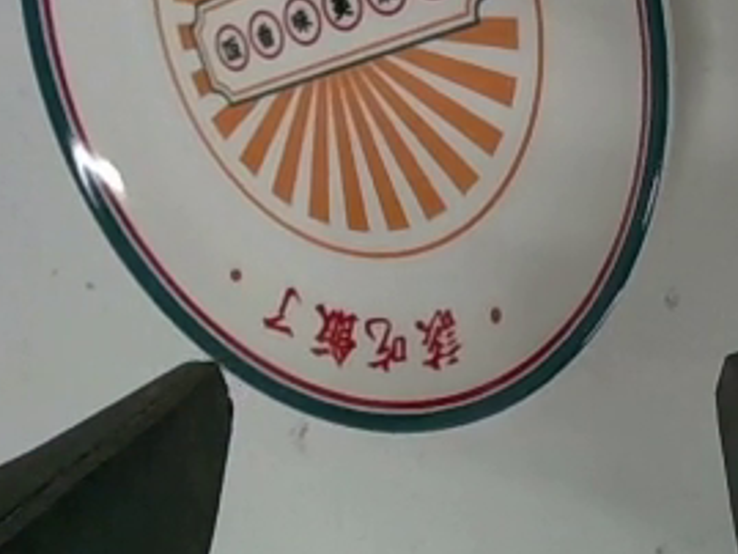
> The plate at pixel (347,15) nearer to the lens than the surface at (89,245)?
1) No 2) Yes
2)
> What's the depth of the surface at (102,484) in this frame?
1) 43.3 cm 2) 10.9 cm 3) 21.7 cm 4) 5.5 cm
2)
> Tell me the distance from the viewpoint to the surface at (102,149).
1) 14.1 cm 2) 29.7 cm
2)
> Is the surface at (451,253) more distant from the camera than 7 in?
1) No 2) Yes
2)
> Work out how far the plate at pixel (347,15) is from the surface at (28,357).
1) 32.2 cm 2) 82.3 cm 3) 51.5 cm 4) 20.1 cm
4)
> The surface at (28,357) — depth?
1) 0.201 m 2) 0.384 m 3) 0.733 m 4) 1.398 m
2)
